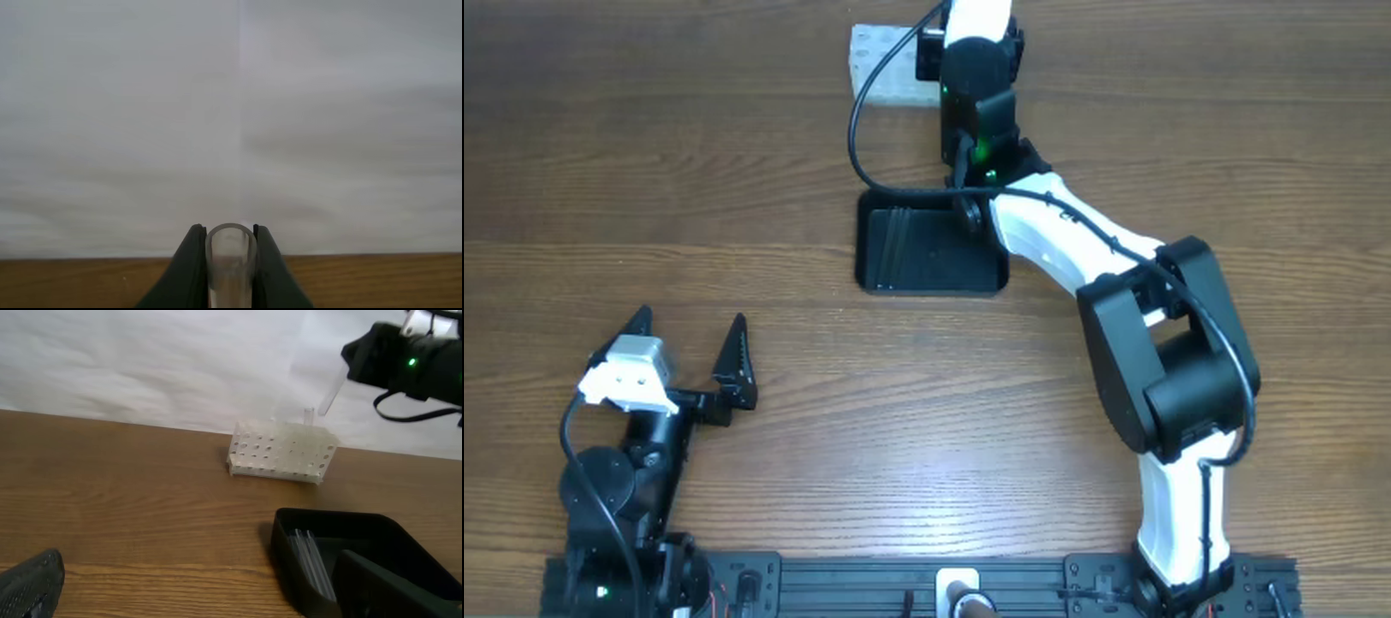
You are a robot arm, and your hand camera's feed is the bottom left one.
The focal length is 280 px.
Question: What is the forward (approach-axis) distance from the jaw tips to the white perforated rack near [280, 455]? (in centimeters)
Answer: 38.8 cm

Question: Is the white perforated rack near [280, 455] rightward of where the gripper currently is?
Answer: yes

